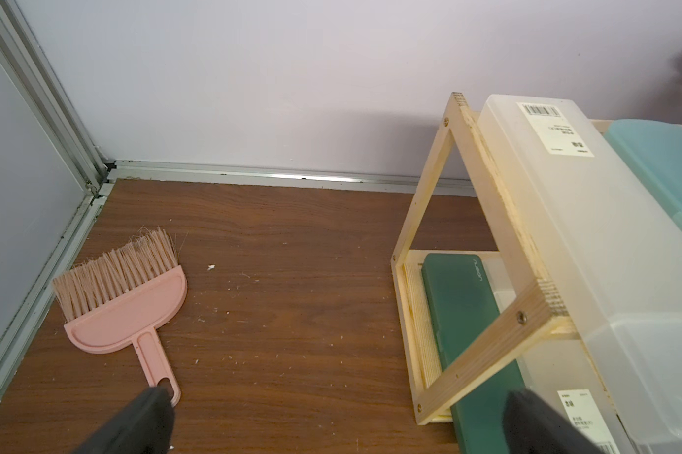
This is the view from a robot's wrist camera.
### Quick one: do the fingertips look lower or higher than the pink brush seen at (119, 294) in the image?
In the image, the fingertips appear lower than the pink brush seen at (119, 294).

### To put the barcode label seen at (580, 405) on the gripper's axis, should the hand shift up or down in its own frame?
Move the gripper down.

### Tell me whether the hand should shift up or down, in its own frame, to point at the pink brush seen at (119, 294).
Shift down.

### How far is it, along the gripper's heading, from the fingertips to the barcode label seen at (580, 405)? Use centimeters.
Approximately 13.1 centimeters.

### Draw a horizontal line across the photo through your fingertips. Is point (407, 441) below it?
Yes.

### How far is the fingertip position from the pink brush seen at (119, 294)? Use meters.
approx 0.371 meters

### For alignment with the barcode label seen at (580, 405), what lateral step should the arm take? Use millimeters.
Should be 224 millimeters to the right.

